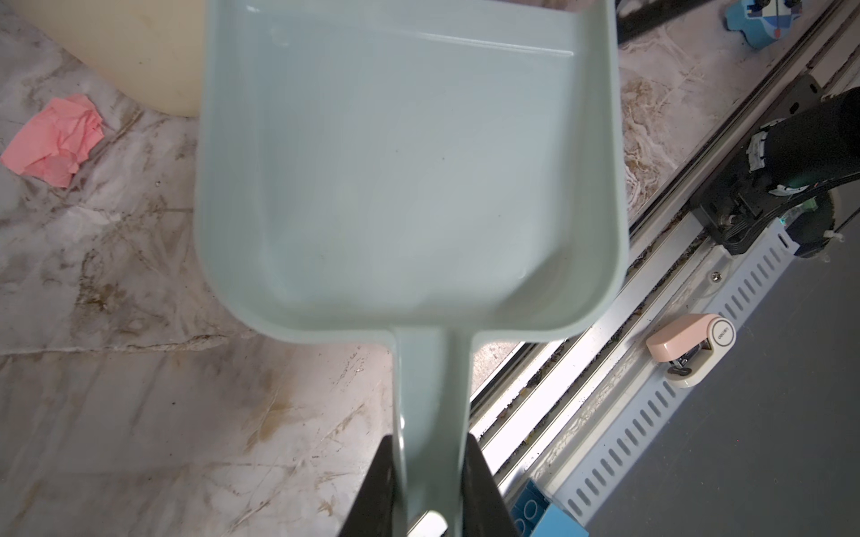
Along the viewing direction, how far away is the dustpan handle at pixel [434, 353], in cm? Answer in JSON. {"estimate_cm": 8.3}
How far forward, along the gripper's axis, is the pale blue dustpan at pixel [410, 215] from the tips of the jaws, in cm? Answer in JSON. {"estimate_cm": 4.4}
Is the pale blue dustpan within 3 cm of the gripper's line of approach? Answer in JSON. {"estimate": false}
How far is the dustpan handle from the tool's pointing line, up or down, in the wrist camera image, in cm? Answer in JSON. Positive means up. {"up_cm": 3.4}
